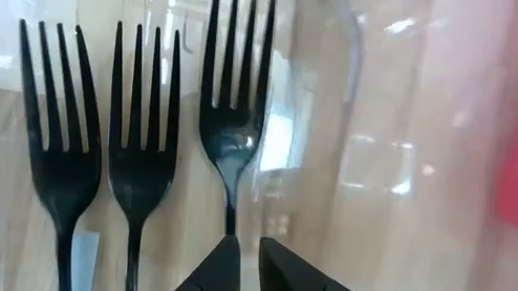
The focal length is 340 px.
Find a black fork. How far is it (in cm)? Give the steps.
Position in the image: (231, 125)
Edge pixels: (200, 111), (263, 118)
Size in pixels = √((263 − 200)² + (118 − 111)²) = 63 px
Physical size ≈ 2.4 cm
Distance = focal length × physical size / size in pixels = 340 × 2.4 / 63 = 13.0 cm
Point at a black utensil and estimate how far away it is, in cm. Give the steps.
Position in the image: (65, 169)
Edge pixels: (32, 172), (100, 164)
Size in pixels = √((100 − 32)² + (172 − 164)²) = 68 px
Physical size ≈ 2.2 cm
Distance = focal length × physical size / size in pixels = 340 × 2.2 / 68 = 11.0 cm
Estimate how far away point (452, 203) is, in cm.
14.4
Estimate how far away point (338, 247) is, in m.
0.140
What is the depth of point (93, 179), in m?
0.117
